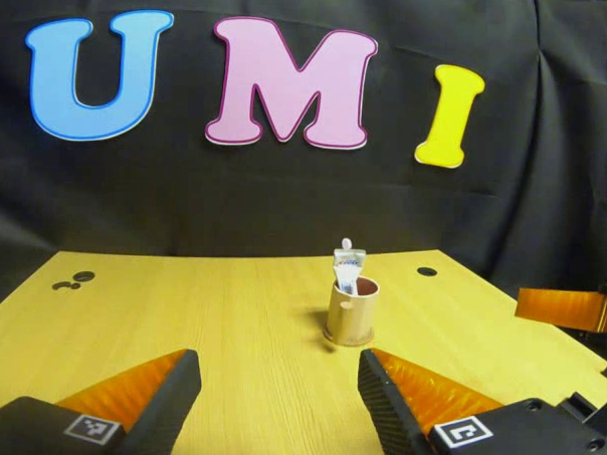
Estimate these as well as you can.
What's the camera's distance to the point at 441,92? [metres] It's 0.650 metres away.
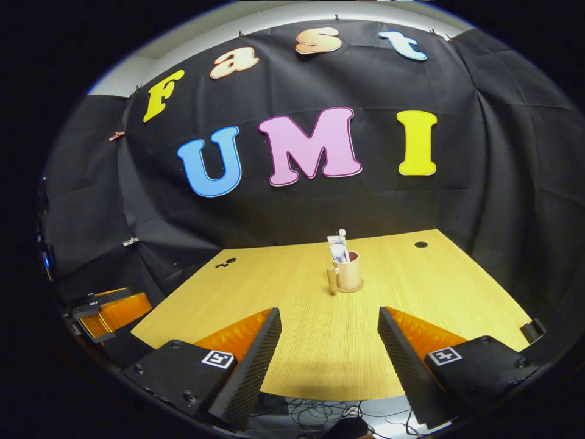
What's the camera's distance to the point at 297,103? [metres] It's 0.615 metres away.
